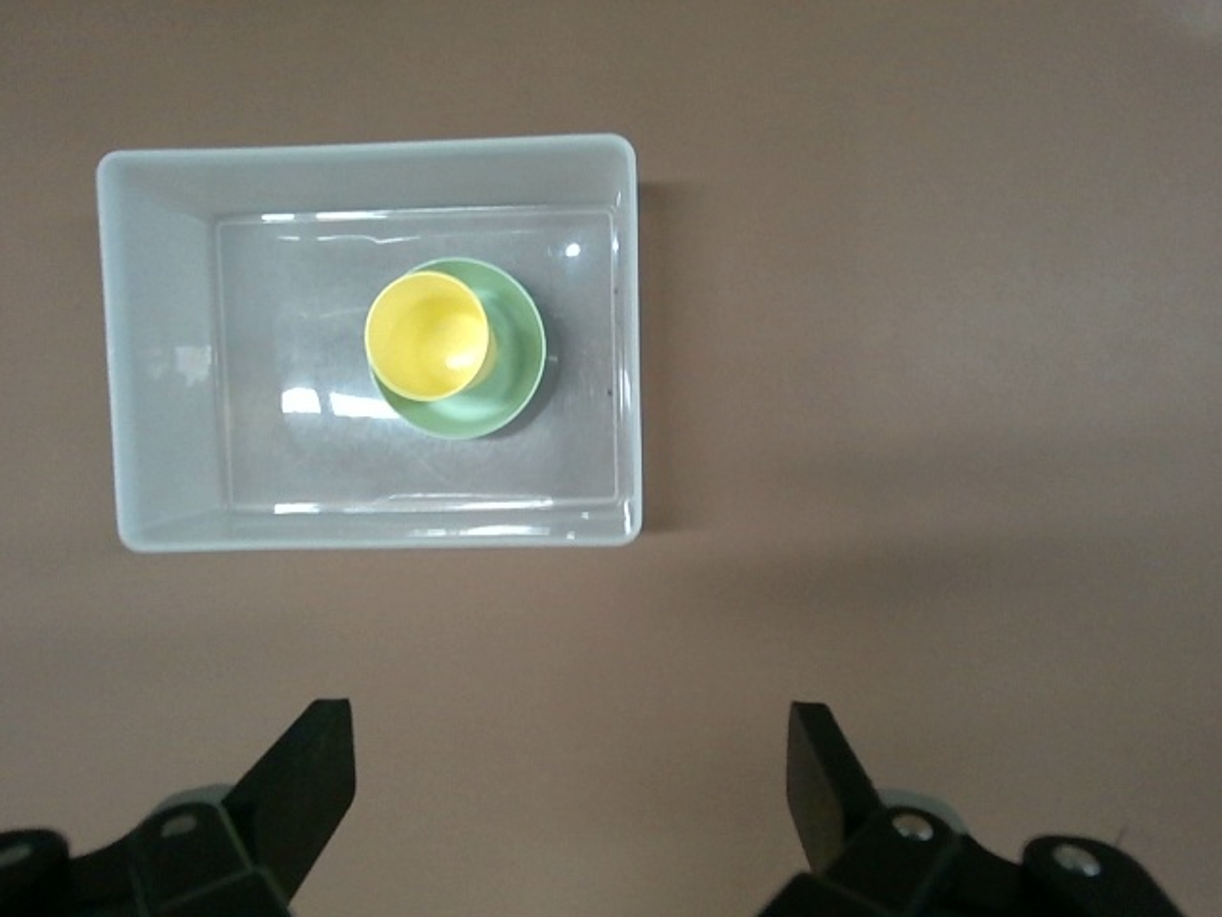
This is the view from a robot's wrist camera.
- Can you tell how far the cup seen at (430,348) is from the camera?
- It's about 48.1 centimetres away.
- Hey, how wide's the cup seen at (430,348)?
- Somewhere near 8.2 centimetres.
